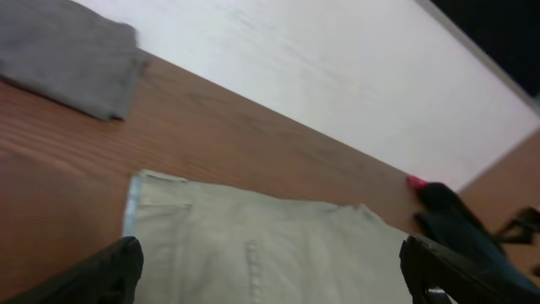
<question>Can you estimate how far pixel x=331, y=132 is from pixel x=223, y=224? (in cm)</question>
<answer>50.1 cm</answer>
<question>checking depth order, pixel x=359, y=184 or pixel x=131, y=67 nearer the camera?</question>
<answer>Pixel x=131, y=67</answer>
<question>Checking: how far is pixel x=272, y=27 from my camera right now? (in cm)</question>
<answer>53.1 cm</answer>
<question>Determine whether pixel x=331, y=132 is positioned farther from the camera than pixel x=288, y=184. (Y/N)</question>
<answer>Y</answer>
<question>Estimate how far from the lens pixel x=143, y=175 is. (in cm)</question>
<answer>27.9 cm</answer>
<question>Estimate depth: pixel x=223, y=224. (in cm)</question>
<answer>27.3 cm</answer>
